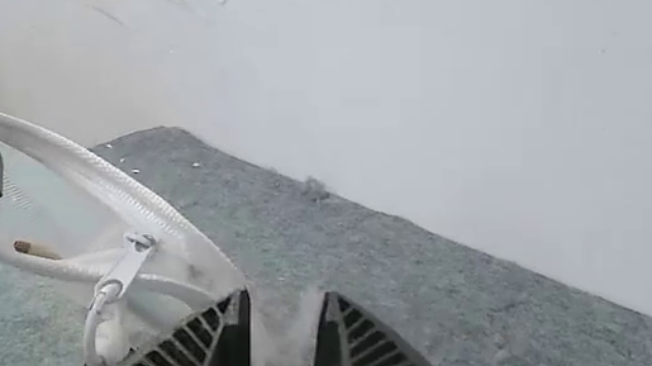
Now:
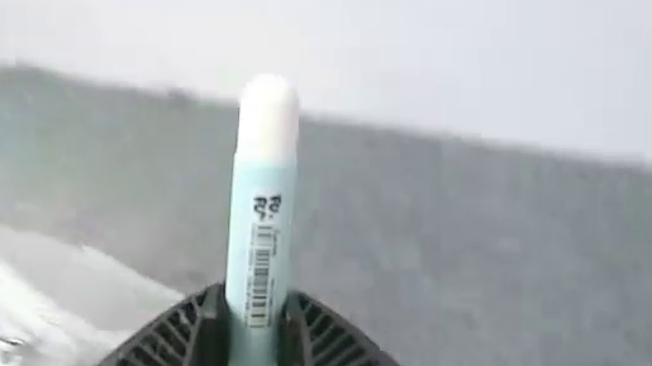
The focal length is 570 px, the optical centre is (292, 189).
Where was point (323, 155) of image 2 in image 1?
[450, 276]
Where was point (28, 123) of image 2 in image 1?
[173, 175]
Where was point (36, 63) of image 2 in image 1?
[190, 128]
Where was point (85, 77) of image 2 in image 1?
[231, 150]
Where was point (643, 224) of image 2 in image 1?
out of view
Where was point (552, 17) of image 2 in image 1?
out of view
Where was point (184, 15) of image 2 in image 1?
[344, 115]
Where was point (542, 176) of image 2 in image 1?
out of view
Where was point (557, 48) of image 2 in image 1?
out of view
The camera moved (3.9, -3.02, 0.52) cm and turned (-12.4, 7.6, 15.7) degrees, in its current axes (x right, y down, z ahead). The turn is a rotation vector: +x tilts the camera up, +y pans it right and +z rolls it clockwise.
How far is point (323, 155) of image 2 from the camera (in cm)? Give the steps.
In image 1: (450, 276)
Lens distortion: small
Without the rotation = (450, 276) rotated by (12.4, -7.6, -15.7) degrees = (372, 118)
Disparity in x = 372 - 323 = 49 px
Pixels from centre = 372 - 292 = 80 px
Depth = (focal length * move right - pixels from centre * move ahead) / disparity = (570 * 3.9 - 80 * 0.52) / 49 = (2223 - 41.6) / 49 = 2181.4 / 49 = 44.5 cm
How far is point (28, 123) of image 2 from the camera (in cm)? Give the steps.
In image 1: (173, 175)
Lens distortion: small
Without the rotation = (173, 175) rotated by (12.4, -7.6, -15.7) degrees = (71, 94)
Disparity in x = 71 - 28 = 43 px
Pixels from centre = 71 - 292 = -221 px
Depth = (focal length * move right - pixels from centre * move ahead) / disparity = (570 * 3.9 - (-221) * 0.52) / 43 = (2223 - (-114.92)) / 43 = 2337.92 / 43 = 54.4 cm
